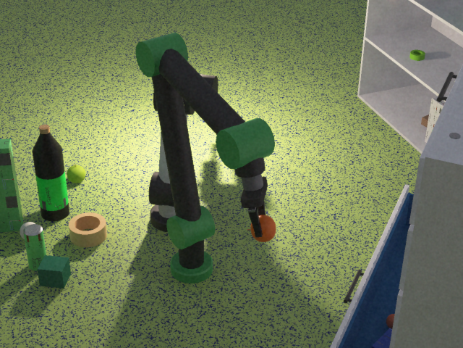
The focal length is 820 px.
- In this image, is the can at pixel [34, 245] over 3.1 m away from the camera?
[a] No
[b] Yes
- [a] No
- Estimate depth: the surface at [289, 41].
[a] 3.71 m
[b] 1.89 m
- [a] 3.71 m
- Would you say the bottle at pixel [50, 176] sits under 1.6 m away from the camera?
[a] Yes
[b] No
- [b] No
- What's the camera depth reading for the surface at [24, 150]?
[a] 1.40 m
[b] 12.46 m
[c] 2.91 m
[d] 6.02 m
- [c] 2.91 m
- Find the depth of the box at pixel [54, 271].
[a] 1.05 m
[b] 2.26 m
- [b] 2.26 m
